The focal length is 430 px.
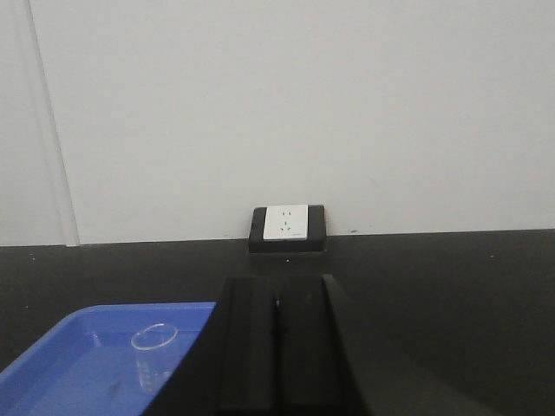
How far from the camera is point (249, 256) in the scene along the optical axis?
81.6 centimetres

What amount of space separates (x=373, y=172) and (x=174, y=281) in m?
0.43

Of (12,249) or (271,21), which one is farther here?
(12,249)

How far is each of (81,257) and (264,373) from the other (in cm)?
91.7

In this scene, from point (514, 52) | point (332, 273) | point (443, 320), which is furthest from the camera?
point (514, 52)

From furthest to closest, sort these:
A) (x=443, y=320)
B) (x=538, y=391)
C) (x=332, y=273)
(x=332, y=273) > (x=443, y=320) > (x=538, y=391)

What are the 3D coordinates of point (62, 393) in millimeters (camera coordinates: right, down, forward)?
(-233, 218, 471)

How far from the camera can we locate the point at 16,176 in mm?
971

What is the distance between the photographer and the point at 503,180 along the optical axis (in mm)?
819

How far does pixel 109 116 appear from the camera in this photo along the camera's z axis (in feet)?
2.97

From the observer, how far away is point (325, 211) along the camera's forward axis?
2.903 feet

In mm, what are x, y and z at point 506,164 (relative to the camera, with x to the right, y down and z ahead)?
(430, -54, 811)

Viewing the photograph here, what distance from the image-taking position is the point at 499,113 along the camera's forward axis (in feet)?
2.60

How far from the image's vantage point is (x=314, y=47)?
813 millimetres

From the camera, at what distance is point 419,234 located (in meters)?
0.85

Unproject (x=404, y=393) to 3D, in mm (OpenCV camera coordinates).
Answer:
(19, 31, 66)

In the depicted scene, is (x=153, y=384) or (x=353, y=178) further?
(x=353, y=178)

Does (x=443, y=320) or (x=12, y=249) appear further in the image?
(x=12, y=249)

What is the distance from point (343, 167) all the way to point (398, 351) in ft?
2.59

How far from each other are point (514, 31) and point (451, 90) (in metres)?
0.14

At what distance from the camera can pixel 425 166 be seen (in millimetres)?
834

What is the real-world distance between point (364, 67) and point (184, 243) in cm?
51.5
